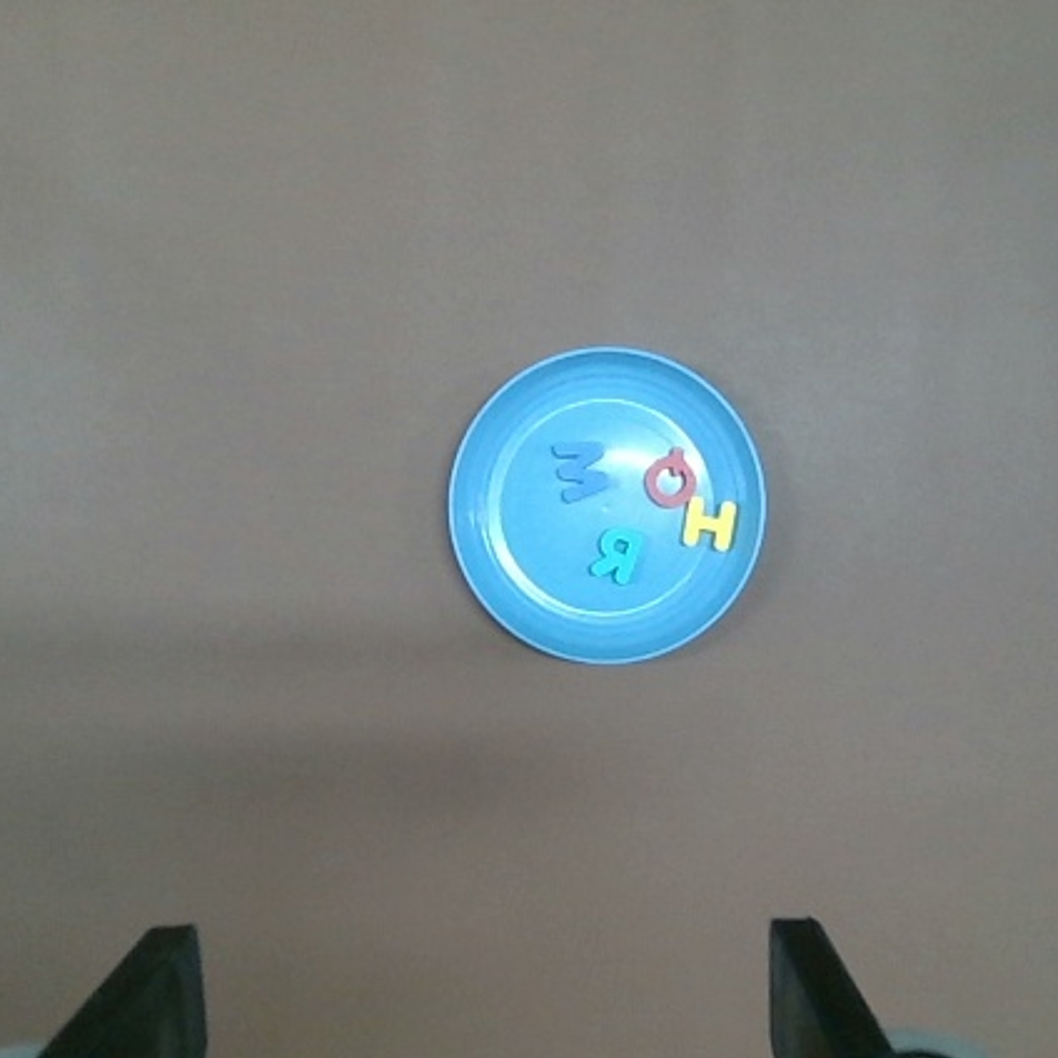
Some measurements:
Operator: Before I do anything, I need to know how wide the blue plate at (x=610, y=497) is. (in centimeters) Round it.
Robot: Looks like 20 cm.
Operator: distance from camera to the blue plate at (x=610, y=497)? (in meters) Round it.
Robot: Looks like 0.62 m.
